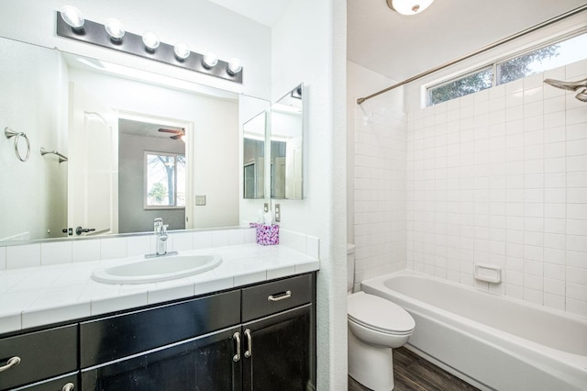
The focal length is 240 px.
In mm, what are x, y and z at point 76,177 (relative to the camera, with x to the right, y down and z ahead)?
(-1131, -93, 1232)

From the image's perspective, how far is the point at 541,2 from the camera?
1592 millimetres

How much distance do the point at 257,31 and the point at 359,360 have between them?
2455mm

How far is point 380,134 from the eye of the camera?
2438 millimetres

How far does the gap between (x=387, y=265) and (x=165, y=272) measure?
6.90 feet

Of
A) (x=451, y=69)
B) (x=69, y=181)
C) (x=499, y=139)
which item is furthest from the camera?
(x=451, y=69)

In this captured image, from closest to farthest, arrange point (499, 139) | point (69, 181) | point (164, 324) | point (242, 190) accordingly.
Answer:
point (164, 324) → point (69, 181) → point (242, 190) → point (499, 139)

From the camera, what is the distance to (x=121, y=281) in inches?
35.1

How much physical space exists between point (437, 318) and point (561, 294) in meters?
0.93

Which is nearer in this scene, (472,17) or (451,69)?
(472,17)

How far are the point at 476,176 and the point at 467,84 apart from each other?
96 cm

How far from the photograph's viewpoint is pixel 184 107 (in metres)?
1.52

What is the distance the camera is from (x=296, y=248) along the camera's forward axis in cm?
145

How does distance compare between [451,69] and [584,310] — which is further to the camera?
[451,69]

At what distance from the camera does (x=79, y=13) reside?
1202mm

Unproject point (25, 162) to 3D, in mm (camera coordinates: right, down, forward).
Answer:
(-1275, -155, 1124)

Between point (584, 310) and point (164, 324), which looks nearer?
point (164, 324)

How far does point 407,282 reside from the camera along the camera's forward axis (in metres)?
2.49

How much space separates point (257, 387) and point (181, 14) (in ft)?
6.99

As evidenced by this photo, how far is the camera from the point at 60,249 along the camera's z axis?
1166 mm

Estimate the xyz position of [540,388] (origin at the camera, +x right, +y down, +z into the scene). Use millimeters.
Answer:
(1330, 1039, 1272)

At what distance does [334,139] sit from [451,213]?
5.89ft

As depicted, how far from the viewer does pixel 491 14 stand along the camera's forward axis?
1706mm
